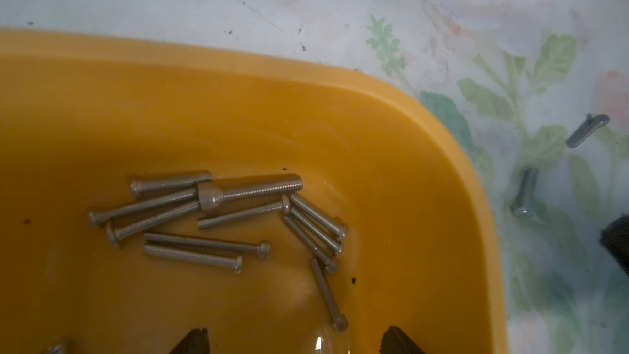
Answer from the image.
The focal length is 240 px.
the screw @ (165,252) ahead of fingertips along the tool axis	2.0 cm
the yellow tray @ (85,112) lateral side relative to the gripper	left
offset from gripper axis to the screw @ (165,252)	5.6 cm to the left; 2.0 cm up
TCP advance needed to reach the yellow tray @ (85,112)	1.2 cm
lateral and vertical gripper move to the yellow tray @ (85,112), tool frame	6.2 cm to the left; 7.7 cm up
